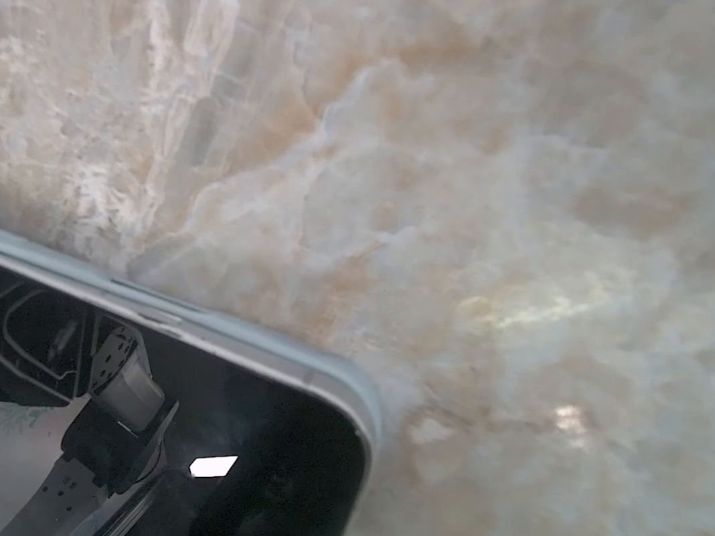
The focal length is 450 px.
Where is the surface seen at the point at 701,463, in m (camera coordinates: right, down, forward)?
(0.061, 0.034, 0.095)

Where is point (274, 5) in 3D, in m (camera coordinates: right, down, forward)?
(-0.016, -0.045, 0.087)

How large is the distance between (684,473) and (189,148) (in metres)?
0.112

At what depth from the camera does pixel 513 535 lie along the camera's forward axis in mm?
99

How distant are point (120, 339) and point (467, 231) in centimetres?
7.2

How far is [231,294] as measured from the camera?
3.71 inches

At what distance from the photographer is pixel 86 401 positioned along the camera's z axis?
0.088m

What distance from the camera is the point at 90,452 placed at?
0.294 ft

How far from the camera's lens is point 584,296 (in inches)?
3.60

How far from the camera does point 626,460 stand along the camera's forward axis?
0.313 ft

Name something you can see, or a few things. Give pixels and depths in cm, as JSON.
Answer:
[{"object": "phone", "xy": [82, 420], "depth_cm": 8.8}]

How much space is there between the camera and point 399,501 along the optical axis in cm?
9.9

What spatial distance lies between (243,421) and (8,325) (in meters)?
0.057

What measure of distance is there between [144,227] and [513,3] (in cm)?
7.8

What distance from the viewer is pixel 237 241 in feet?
0.304
